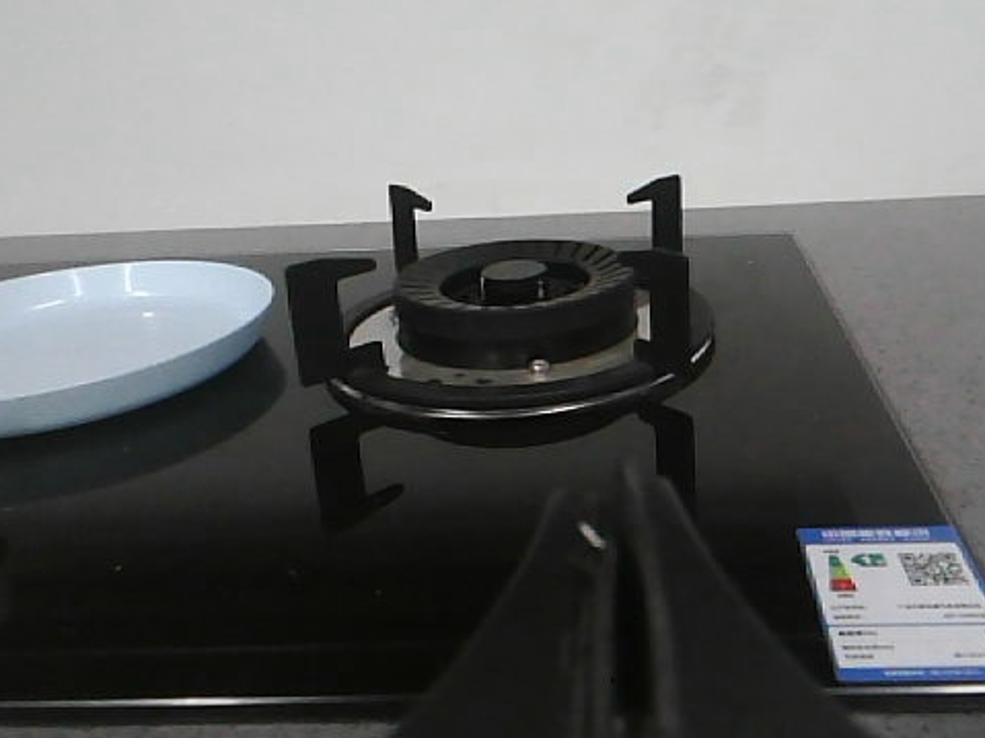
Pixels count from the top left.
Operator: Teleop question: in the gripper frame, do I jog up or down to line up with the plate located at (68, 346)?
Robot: down
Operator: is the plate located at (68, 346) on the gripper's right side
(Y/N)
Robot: N
